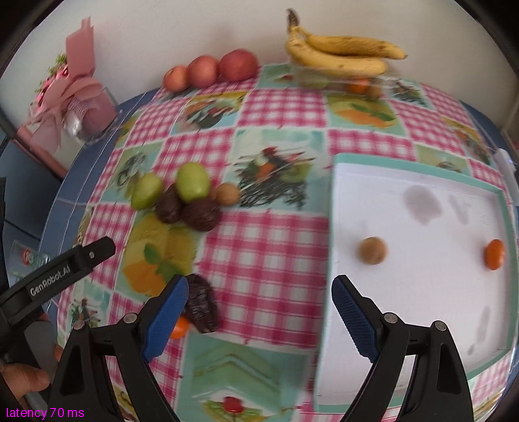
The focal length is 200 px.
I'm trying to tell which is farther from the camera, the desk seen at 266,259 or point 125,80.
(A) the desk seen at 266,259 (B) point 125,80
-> (B) point 125,80
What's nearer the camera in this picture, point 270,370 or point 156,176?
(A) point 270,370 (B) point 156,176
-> (A) point 270,370
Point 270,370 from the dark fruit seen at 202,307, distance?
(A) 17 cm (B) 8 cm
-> (B) 8 cm
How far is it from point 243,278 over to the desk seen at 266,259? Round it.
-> 3 cm
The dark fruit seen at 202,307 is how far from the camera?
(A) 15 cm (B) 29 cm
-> (A) 15 cm
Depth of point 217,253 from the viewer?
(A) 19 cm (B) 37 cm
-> (A) 19 cm
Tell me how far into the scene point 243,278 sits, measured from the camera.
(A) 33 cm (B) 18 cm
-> (B) 18 cm
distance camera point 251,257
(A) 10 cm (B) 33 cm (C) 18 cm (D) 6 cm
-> (C) 18 cm
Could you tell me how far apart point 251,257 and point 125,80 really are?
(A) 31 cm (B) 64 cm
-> (B) 64 cm
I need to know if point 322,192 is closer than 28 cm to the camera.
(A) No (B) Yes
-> (B) Yes
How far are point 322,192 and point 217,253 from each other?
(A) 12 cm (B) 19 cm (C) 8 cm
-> (A) 12 cm
